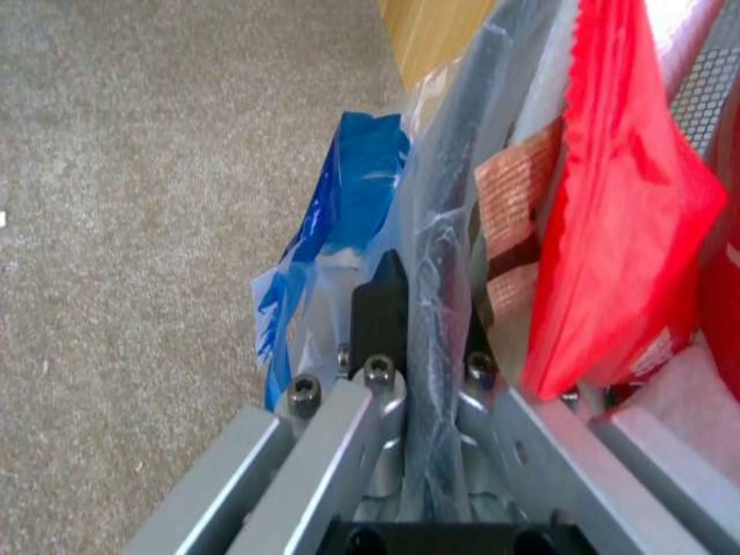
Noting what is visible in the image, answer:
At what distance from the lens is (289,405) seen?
95 mm

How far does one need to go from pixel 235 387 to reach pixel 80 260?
0.549 ft

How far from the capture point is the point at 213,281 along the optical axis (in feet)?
1.21

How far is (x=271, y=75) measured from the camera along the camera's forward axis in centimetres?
47.3

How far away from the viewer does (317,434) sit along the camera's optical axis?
0.08 meters

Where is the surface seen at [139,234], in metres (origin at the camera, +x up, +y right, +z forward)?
(0.033, -0.223, 0.363)

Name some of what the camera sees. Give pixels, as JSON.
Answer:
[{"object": "red wrapper", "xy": [617, 232]}]

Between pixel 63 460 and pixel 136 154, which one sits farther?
pixel 136 154

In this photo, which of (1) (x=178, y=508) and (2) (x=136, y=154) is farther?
(2) (x=136, y=154)

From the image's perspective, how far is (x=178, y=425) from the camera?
320mm

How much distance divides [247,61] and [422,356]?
45.9 centimetres

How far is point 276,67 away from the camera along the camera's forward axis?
478mm

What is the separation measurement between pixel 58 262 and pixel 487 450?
39.4 centimetres

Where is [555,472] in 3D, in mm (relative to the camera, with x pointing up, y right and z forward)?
(-29, 37, 74)

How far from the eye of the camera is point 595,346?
8.4cm

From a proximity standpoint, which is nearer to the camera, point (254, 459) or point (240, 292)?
point (254, 459)

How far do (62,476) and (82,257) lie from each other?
0.470 ft

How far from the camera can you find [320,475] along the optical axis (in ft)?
0.23
